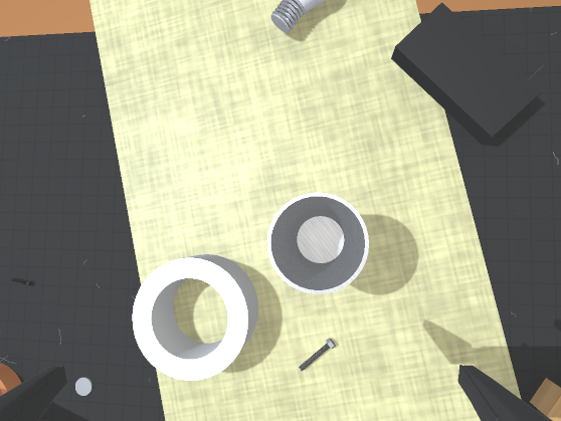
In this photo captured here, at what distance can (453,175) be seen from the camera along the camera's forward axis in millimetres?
357

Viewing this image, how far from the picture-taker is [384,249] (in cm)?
36.3

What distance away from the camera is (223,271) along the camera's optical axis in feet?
1.101

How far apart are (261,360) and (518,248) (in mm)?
284

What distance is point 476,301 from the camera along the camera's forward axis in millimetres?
348

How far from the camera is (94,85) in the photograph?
42.1 centimetres

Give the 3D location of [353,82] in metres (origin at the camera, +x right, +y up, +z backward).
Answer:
(0.078, 0.137, -0.377)

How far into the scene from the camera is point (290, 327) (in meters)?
0.372

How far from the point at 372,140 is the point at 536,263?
202 millimetres

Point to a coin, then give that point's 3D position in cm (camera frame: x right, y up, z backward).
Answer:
[83, 386], at (-22.0, -19.7, -39.9)

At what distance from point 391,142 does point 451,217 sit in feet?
0.323

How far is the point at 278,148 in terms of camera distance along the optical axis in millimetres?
384

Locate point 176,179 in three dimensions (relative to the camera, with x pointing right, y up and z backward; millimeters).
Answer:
(-117, 35, -398)

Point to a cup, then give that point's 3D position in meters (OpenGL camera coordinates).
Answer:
(318, 243), at (0.040, -0.035, -0.368)

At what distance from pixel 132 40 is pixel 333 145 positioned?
0.267m

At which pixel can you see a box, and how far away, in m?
(463, 73), 0.335 m

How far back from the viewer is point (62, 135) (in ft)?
1.387

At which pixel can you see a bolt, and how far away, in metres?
[318,354], 0.360 metres
